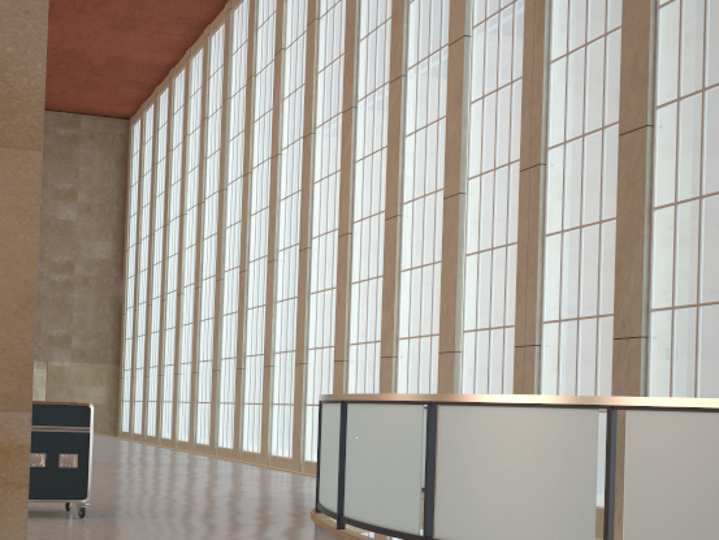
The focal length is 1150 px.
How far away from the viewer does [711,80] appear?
18.6 meters

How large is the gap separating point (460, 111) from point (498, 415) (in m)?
15.3

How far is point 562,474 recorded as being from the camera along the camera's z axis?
11.0 meters

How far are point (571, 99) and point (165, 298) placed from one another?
33763 mm

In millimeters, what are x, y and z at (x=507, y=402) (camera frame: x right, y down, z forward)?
(1480, 1333, 11596)

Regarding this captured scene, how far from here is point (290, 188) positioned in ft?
123

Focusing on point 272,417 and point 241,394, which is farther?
point 241,394

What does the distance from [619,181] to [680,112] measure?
1654 millimetres

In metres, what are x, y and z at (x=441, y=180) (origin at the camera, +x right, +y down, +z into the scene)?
(1.87, -2.05, 27.14)

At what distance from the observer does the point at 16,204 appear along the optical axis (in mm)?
8948

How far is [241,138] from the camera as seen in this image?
43.3 meters

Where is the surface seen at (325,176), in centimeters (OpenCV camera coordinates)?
(-102, -274, 3441)

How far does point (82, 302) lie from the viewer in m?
62.2

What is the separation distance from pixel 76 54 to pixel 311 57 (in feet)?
67.1

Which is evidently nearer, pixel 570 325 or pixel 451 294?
pixel 570 325

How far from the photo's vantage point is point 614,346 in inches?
787

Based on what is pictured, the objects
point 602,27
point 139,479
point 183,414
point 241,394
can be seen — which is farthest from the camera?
point 183,414

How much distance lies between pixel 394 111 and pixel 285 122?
9388mm

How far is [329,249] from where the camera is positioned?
33639 mm

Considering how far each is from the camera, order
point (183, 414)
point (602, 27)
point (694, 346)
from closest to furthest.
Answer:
1. point (694, 346)
2. point (602, 27)
3. point (183, 414)

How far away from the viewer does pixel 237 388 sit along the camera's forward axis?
40954mm

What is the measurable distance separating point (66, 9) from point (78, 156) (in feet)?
56.2

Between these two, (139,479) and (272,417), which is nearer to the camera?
(139,479)
